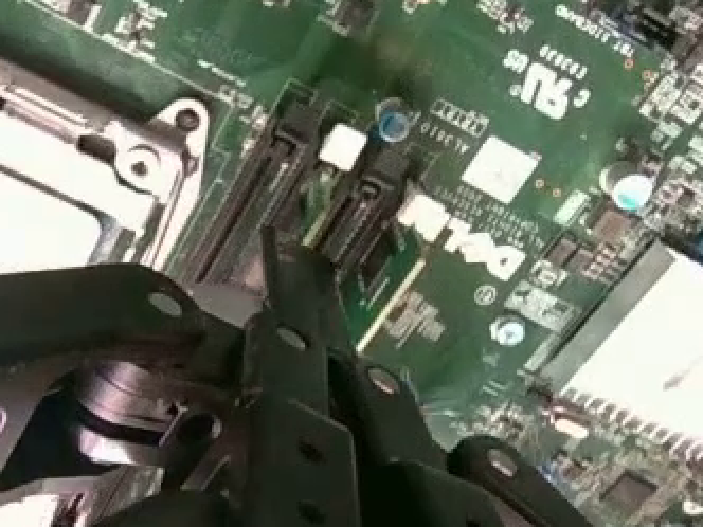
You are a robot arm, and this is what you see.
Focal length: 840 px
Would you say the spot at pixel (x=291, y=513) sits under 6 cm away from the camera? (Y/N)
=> N
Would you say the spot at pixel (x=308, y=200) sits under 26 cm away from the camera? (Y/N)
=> Y
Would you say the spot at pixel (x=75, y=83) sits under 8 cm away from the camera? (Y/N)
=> N
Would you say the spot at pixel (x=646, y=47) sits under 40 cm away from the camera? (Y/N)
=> Y
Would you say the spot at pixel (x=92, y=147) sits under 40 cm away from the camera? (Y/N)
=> Y
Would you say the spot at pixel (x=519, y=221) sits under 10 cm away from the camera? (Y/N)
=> N
